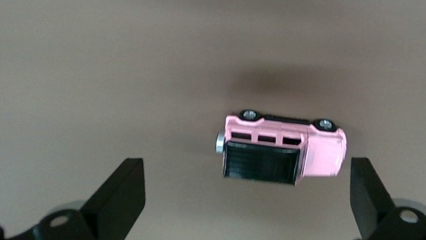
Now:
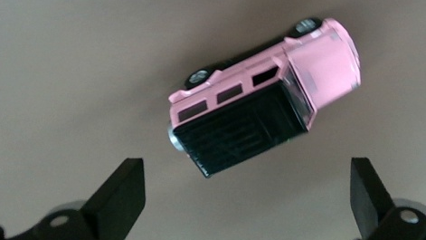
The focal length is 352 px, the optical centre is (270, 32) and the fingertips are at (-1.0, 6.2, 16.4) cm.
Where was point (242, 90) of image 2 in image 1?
[275, 142]
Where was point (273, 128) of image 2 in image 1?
[279, 172]
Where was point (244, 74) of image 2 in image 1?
[279, 132]
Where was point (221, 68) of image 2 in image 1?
[265, 118]
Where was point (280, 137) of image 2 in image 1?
[279, 179]
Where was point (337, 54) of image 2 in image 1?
[334, 153]
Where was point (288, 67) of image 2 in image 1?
[306, 144]
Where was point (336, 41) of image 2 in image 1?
[338, 144]
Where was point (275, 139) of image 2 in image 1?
[275, 178]
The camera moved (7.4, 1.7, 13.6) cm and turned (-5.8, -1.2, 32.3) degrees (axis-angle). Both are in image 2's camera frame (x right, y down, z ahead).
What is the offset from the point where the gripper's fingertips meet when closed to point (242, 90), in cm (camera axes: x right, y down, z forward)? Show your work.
Same point in image 1: (275, 142)
Lens distortion: small
Corrected for the turn = (275, 142) rotated by (5.8, 1.2, -32.3) degrees = (329, 85)
Shift in x = 329 - 242 = 87 px
Pixels from centre = 329 - 270 = 59 px
Depth = (focal length · move right - pixels from centre · move ahead) / shift = (352 · 7.4 - 59 · 13.6) / 87 = (2604.8 - 802.4) / 87 = 1802.4 / 87 = 20.7 cm
Right of the camera = (x - centre x) · depth / focal length = (242 - 270) · 20.7 / 352 = -1.6 cm
Down from the camera = (y - centre y) · depth / focal length = (90 - 32) · 20.7 / 352 = 3.4 cm
From the fingertips = (right, down, depth) - fingertips = (-1.6, 3.4, 20.7) - (-1.0, 6.2, 16.4) = (-0.6, -2.8, 4.3) cm
Is that point where the fingertips would close? no
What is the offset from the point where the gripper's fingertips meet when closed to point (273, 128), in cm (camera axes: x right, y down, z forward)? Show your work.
Same point in image 1: (279, 172)
Lens distortion: small
Corrected for the turn = (279, 172) rotated by (5.8, 1.2, -32.3) degrees = (347, 107)
Shift in x = 347 - 273 = 74 px
Pixels from centre = 347 - 270 = 77 px
Depth = (focal length · move right - pixels from centre · move ahead) / shift = (352 · 7.4 - 77 · 13.6) / 74 = (2604.8 - 1047.2) / 74 = 1557.6 / 74 = 21.0 cm
Right of the camera = (x - centre x) · depth / focal length = (273 - 270) · 21.0 / 352 = 0.2 cm
Down from the camera = (y - centre y) · depth / focal length = (128 - 32) · 21.0 / 352 = 5.7 cm
From the fingertips = (right, down, depth) - fingertips = (0.2, 5.7, 21.0) - (-1.0, 6.2, 16.4) = (1.2, -0.5, 4.6) cm
Is that point where the fingertips would close? no
